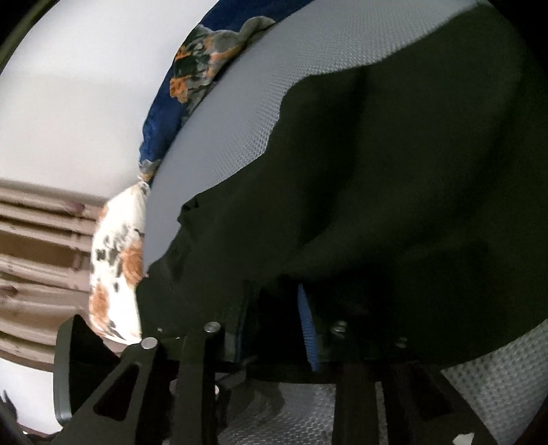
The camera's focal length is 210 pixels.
The range from the camera to the surface at column 415, row 262 is 3.5 inches.
In camera coordinates, the surface at column 309, row 150 has a depth of 4.9 inches.
Of the surface at column 395, row 302 and the surface at column 114, row 235, the more distant from the viewpoint is the surface at column 114, row 235.
The real-world distance between the surface at column 116, row 295 and the surface at column 309, row 150 is approximately 30.4 inches.
The surface at column 114, row 235 and the surface at column 254, row 80 sit about 28.8 inches from each other.
The depth of the surface at column 138, row 122 is 20.3 inches.
